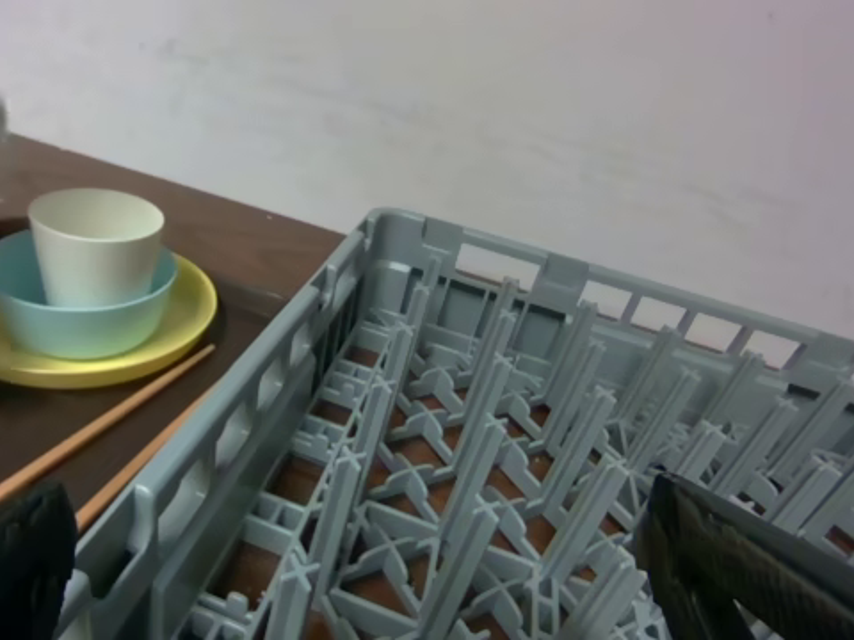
| camera depth of the light blue bowl at (82, 333) (metres) | 0.345 |
| the light blue bowl at (82, 333) left/right of gripper | left |
